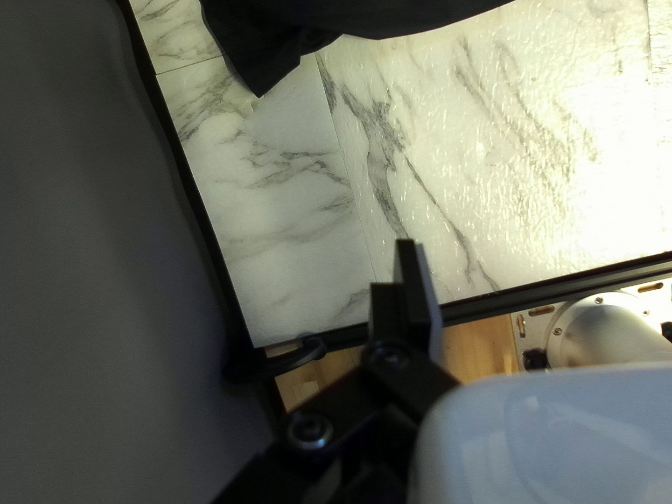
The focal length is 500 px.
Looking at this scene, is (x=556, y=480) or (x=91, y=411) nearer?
(x=556, y=480)

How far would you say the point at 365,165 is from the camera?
52.3 cm

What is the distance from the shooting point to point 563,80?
48.8 cm

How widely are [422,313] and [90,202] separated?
358 mm

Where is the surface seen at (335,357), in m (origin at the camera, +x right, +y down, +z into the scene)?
(-0.001, 0.121, 0.586)

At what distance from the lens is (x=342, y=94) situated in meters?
0.504

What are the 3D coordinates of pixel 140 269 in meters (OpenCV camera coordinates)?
(-0.168, 0.016, 0.447)

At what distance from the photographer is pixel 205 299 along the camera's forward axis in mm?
548

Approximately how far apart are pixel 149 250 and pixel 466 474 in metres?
0.437

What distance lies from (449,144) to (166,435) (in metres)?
0.376

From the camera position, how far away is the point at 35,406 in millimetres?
314

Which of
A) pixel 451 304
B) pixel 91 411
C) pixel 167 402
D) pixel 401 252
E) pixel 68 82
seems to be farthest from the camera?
pixel 451 304

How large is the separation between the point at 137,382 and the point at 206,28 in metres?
0.327

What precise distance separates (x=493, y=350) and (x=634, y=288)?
0.164 metres

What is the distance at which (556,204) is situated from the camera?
1.720ft

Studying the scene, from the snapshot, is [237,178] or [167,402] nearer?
[167,402]

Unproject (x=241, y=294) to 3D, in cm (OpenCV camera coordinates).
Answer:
(-10.5, 4.7, 57.4)

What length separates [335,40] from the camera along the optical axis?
1.606 ft

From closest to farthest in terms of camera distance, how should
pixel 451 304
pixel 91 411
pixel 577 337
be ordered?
pixel 91 411
pixel 577 337
pixel 451 304

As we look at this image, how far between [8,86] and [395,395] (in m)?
0.361

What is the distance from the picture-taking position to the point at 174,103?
514 millimetres

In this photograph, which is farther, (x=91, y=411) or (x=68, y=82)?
(x=68, y=82)

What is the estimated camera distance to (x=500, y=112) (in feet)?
1.641
